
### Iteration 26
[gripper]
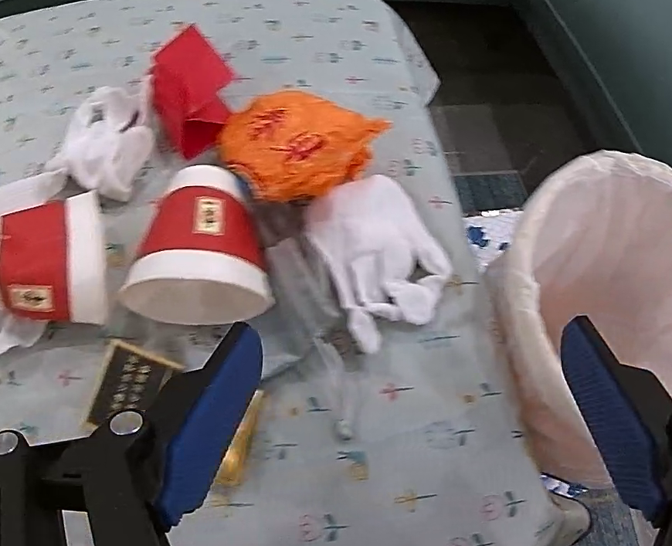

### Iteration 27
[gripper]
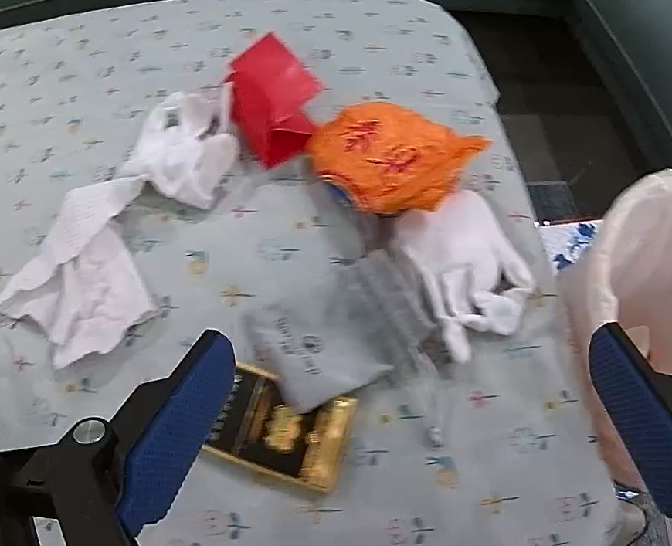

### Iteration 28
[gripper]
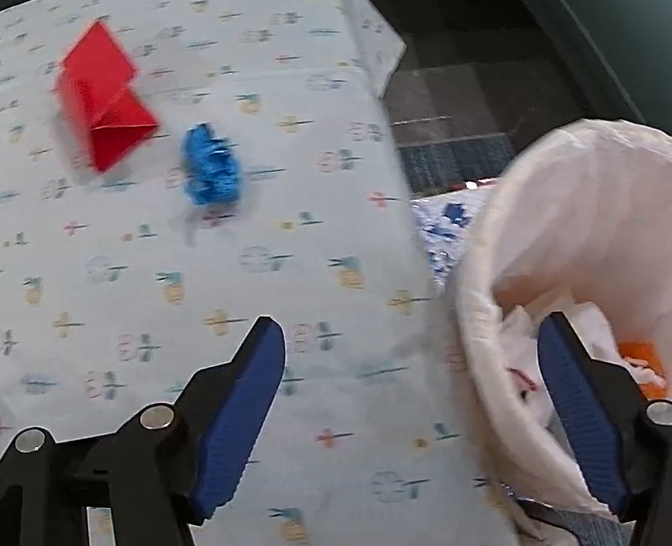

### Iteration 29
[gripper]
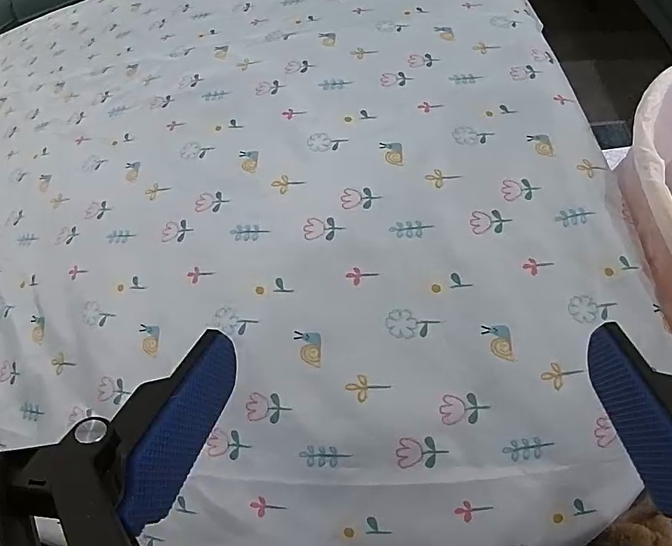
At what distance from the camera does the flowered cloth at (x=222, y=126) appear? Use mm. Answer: 333 millimetres
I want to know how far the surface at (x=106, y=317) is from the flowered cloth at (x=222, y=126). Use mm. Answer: 160 millimetres
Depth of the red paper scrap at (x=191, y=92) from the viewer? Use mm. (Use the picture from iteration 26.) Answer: 310 millimetres
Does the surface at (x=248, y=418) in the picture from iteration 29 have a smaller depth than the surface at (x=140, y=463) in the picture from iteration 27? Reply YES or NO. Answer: NO
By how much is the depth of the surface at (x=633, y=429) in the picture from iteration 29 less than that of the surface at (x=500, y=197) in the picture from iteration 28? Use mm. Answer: 153 millimetres
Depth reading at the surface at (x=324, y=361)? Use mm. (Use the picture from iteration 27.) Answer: 265 millimetres
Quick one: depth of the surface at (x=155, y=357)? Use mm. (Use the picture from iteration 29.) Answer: 259 millimetres
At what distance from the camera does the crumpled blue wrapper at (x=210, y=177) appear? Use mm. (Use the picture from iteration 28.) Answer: 261 millimetres
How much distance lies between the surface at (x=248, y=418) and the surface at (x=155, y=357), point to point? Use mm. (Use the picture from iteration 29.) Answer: 67 millimetres
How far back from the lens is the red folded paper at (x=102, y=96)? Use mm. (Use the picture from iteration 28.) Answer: 257 millimetres
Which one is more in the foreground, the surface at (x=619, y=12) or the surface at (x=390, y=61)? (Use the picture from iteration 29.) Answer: the surface at (x=390, y=61)
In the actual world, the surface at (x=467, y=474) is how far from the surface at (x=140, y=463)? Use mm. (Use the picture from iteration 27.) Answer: 210 millimetres
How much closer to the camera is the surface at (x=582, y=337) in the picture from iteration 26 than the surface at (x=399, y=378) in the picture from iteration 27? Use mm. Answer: 170 millimetres
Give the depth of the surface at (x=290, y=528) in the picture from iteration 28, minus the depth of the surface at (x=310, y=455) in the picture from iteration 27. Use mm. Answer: -34 millimetres
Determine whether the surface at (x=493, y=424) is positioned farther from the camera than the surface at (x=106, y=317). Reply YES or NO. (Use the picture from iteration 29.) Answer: NO
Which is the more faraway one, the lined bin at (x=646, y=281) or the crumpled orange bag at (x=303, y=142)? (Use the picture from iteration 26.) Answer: the lined bin
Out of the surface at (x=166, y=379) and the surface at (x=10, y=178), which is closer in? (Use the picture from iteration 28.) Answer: the surface at (x=166, y=379)
